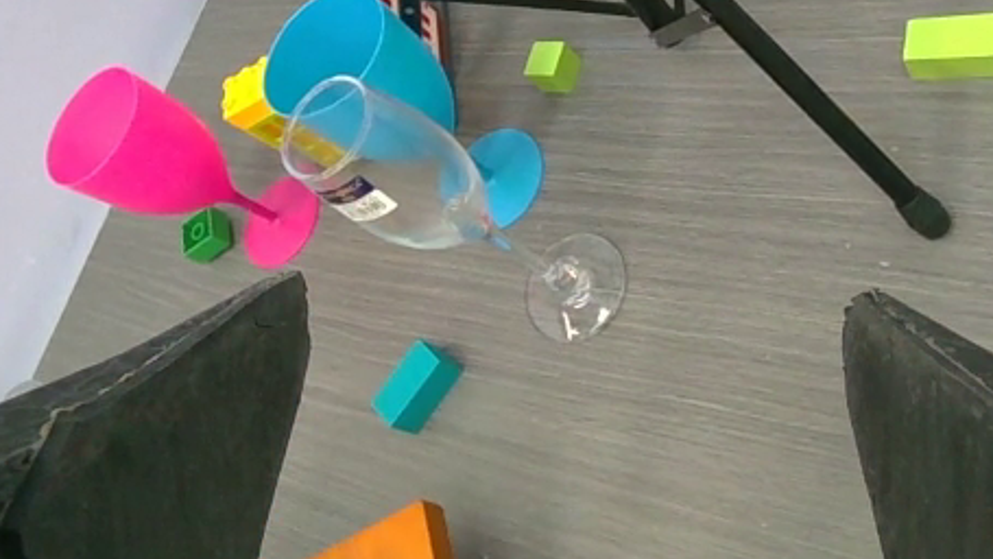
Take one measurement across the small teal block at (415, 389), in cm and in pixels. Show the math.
Physical size: about 5.1 cm
Edges: (391, 424), (441, 352)
Size in the image = sqrt((441 - 391)^2 + (424 - 352)^2) = 88 px
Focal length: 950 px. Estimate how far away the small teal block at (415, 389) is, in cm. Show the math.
Distance = focal length * physical size / size in the image = 950 * 5.1 / 88 = 55.1 cm
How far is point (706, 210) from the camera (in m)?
0.540
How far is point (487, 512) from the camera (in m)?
0.532
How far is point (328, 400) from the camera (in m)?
0.623
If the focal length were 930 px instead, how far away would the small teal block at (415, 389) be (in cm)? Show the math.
Distance = focal length * physical size / size in the image = 930 * 5.1 / 88 = 53.9 cm
